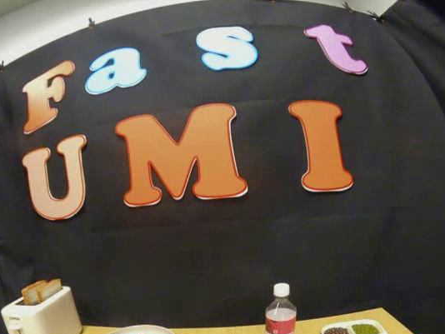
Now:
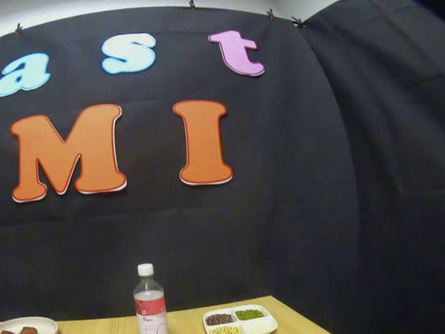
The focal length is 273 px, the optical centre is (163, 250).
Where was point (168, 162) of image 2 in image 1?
[287, 167]
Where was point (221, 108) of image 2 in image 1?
[336, 109]
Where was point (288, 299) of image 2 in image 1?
[398, 312]
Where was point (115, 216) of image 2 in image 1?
[234, 223]
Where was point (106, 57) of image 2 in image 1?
[204, 52]
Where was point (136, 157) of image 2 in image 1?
[254, 161]
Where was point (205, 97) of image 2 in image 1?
[319, 98]
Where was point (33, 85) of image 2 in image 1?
[130, 82]
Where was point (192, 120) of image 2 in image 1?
[309, 122]
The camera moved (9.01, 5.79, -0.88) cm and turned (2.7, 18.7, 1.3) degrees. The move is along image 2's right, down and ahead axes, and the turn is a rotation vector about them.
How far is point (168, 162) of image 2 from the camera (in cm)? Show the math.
Same point in image 1: (287, 167)
Lens distortion: too large to triangulate
Depth ~ 72.1 cm
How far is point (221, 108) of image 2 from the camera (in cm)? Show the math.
Same point in image 1: (336, 109)
Lens distortion: too large to triangulate
Depth ~ 70.8 cm
